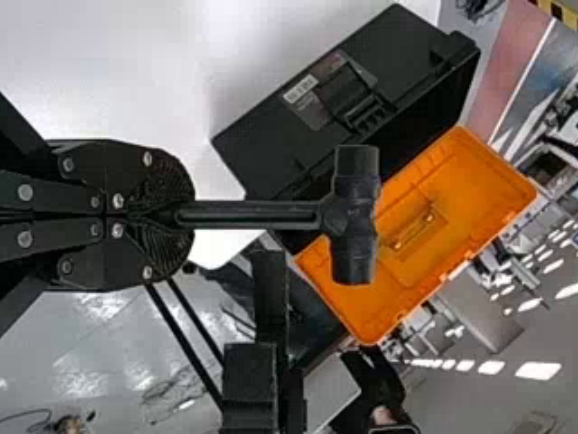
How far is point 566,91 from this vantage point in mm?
5555

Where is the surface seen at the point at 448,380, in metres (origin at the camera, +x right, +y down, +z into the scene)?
(3.331, 3.410, 7.904)

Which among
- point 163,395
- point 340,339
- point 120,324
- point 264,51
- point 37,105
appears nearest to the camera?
point 37,105

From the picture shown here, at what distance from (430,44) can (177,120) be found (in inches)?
13.12

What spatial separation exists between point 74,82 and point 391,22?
0.396 meters

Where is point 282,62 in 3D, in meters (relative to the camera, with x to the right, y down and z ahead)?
(-0.007, -0.197, 0.498)

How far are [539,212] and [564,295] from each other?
2190mm

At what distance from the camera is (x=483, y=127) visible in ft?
13.665

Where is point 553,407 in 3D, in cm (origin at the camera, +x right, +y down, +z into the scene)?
(339.1, 245.0, 474.6)

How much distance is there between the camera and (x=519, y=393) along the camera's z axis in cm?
559.7

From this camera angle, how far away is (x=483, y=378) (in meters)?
6.834

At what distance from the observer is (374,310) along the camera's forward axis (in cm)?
59.9

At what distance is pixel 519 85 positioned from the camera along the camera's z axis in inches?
153.91

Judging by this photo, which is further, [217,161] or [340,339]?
[340,339]

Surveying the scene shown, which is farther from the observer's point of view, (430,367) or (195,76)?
(430,367)

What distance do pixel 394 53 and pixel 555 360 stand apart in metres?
6.699

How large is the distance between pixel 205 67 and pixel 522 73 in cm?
419.3

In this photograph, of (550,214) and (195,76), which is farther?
(550,214)

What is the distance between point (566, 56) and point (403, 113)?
488.4 centimetres

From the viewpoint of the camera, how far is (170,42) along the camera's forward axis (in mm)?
388

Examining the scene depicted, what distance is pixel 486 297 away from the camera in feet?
25.748

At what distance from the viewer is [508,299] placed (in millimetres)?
8179

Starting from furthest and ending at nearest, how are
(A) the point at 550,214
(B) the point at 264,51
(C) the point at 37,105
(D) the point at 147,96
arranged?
1. (A) the point at 550,214
2. (B) the point at 264,51
3. (D) the point at 147,96
4. (C) the point at 37,105
